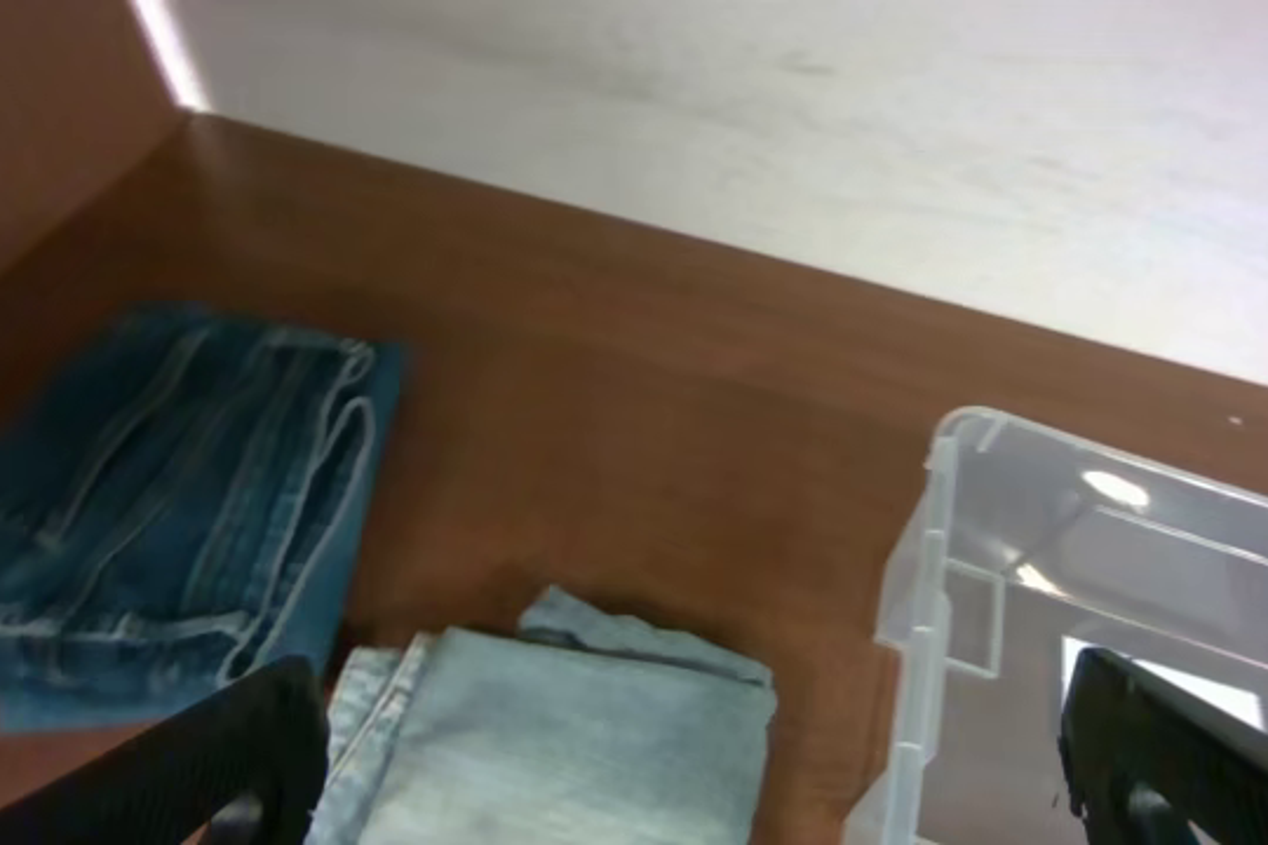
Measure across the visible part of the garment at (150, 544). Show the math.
True size ~ 24.0 cm
Opposite edges: (114, 721), (199, 309)
Size in the image = sqrt((199 - 114)**2 + (721 - 309)**2) = 421 px
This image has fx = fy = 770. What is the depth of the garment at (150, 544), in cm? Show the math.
Depth = focal length * true size / size in the image = 770 * 24.0 / 421 = 43.9 cm
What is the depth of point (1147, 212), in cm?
55.8
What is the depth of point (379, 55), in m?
0.602
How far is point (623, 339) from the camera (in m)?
0.585
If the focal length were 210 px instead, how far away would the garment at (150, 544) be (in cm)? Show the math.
Depth = focal length * true size / size in the image = 210 * 24.0 / 421 = 12.0 cm
